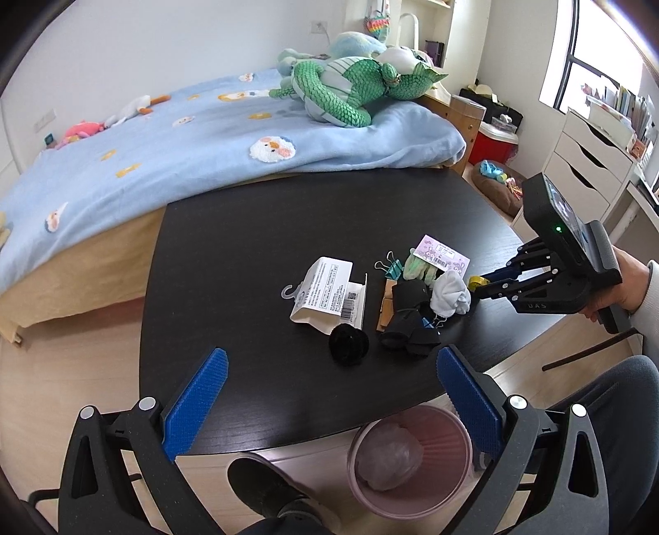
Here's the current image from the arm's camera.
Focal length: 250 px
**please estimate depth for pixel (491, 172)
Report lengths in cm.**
109.6 cm

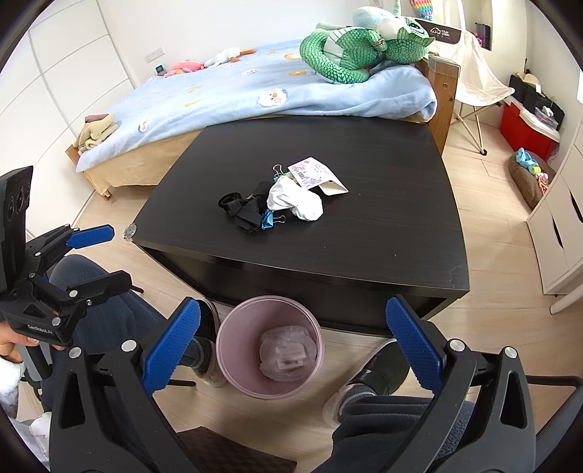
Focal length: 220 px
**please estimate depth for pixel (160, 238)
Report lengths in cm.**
34.3 cm

